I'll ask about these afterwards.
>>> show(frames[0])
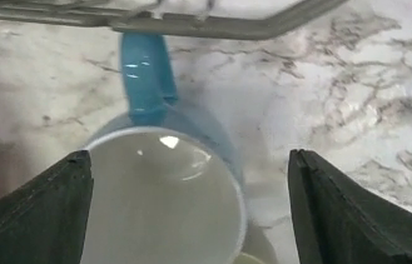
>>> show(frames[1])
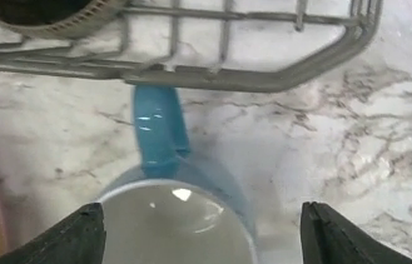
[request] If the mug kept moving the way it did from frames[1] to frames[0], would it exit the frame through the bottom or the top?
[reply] the top
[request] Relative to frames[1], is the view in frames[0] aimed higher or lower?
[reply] lower
